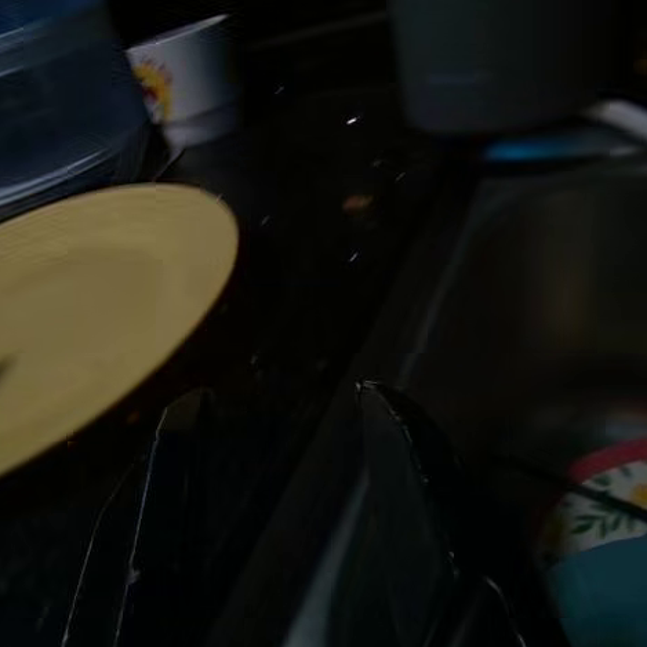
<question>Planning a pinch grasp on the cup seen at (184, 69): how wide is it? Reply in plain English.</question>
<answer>About 0.071 m across.</answer>
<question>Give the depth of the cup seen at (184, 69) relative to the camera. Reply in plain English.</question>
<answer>0.416 m.</answer>
